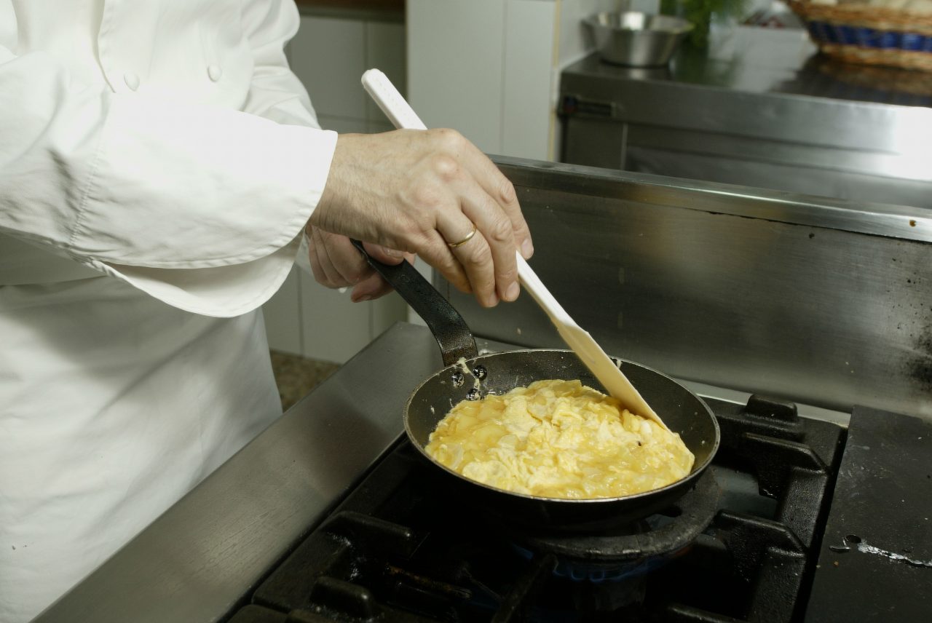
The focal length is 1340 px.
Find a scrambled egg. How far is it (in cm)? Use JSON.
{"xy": [559, 444], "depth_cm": 102.0}
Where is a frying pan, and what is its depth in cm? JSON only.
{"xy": [524, 375], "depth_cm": 115.5}
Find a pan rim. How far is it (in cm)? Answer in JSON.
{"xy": [566, 499], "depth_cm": 91.0}
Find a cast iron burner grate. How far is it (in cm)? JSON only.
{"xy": [573, 573], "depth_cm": 95.5}
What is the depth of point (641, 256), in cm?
127.8
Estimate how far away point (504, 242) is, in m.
1.009
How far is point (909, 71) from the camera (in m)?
2.163
